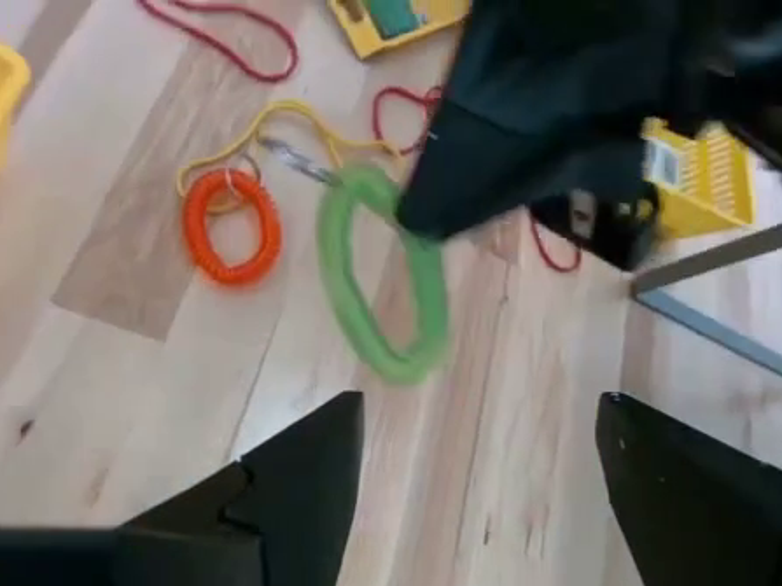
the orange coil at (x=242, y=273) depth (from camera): 26.5 cm
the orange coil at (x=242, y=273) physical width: 4.3 cm
